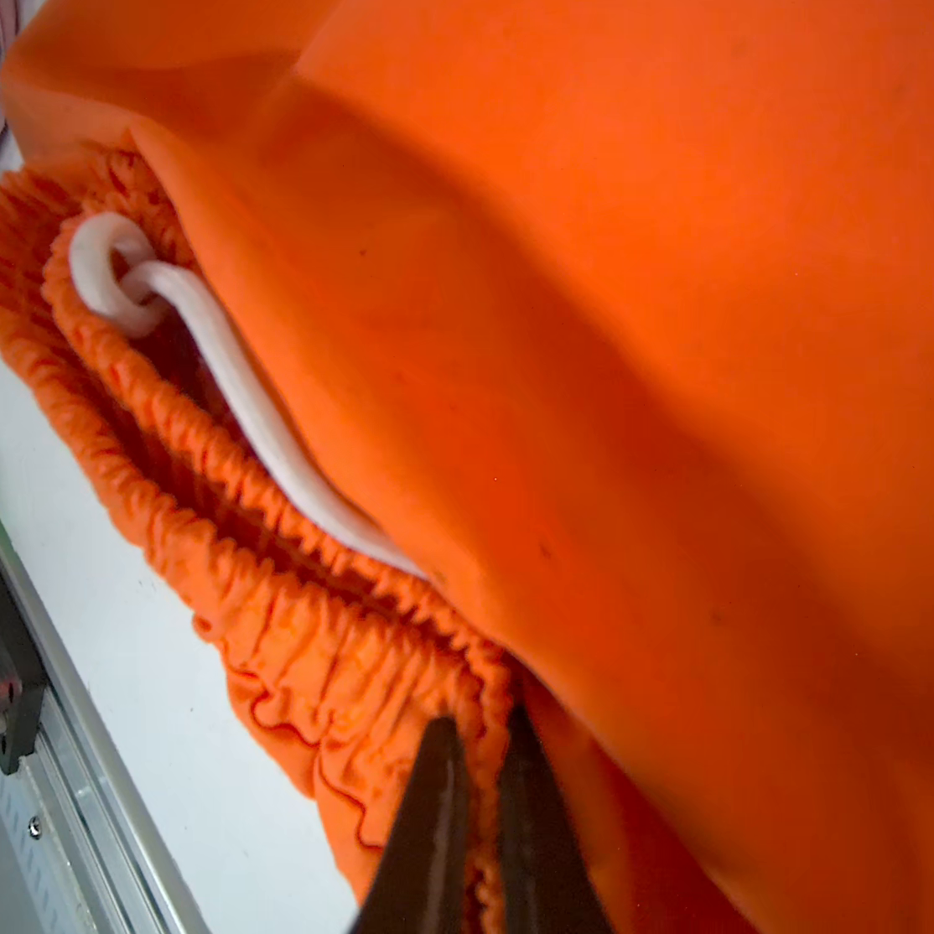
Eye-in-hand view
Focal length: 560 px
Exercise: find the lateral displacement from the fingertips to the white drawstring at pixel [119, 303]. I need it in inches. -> 2.3 inches to the left.
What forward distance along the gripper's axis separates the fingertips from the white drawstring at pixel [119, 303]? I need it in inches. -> About 1.2 inches.
